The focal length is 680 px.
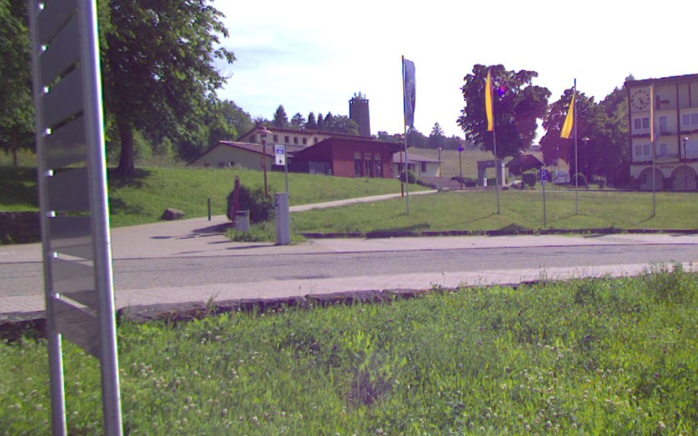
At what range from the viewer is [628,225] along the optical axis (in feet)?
106

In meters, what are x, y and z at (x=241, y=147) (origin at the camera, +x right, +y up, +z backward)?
(-11.41, 7.33, -74.76)

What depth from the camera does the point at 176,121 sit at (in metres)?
28.9

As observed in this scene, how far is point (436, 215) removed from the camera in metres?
31.4

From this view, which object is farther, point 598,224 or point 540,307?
point 598,224

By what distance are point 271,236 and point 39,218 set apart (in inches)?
270

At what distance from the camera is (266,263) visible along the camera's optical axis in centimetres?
1611

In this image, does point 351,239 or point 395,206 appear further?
point 395,206

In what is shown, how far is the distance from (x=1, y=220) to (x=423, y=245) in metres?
12.7

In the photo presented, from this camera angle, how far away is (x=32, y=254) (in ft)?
56.8

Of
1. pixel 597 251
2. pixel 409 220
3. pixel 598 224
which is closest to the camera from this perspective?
pixel 597 251

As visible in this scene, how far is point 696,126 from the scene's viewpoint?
71246 millimetres

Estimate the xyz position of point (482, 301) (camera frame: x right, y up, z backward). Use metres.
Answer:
(1.29, -0.78, -6.42)

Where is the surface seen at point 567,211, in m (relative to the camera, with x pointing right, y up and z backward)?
(11.47, 0.32, -34.60)

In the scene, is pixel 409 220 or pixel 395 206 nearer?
pixel 409 220

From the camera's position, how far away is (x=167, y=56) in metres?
28.8

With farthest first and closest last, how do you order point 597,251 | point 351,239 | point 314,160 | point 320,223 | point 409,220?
point 314,160
point 409,220
point 320,223
point 351,239
point 597,251

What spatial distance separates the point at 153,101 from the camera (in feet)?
92.8

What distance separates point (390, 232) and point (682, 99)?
194 ft

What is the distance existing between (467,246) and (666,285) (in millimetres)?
14904

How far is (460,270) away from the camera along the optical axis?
14523 mm

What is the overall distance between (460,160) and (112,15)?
61236 mm

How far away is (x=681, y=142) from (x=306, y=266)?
2709 inches
